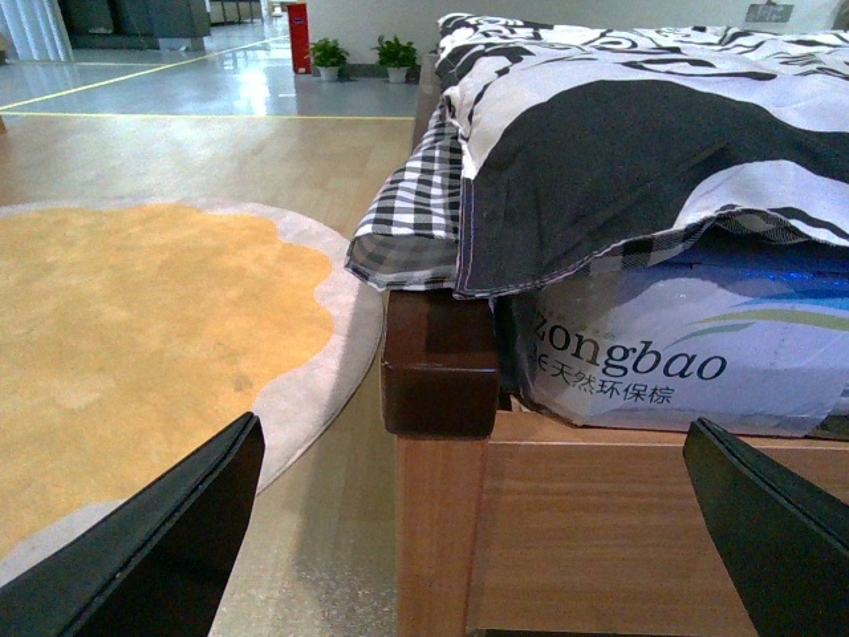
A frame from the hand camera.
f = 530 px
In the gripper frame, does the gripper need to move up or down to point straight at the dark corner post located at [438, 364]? down
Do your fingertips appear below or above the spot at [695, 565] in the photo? Above
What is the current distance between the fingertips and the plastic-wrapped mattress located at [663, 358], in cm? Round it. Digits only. 16
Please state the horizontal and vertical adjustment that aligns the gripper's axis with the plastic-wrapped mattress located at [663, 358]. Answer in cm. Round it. 9 right / 6 down
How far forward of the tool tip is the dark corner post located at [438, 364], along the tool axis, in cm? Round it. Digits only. 10
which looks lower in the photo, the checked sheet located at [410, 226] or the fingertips The fingertips
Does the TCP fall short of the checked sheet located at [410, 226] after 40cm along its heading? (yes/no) No
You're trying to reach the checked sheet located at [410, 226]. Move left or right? left
